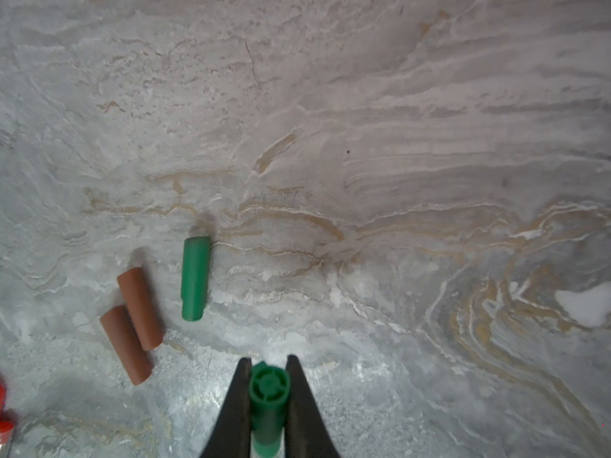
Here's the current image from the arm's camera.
Question: Of the held cap at 269,386 and the green cap at 196,278, which has the smaller depth?
Answer: held cap

Question: What depth does the camera see the table at 393,158 at (inches)?
Answer: 4.7

Question: What's the distance to the point at 100,374 from the camera position (inches)?
Answer: 5.6

Question: Tell me the distance from the viewpoint to the point at 550,314. Report lengths in inches.
Answer: 5.1

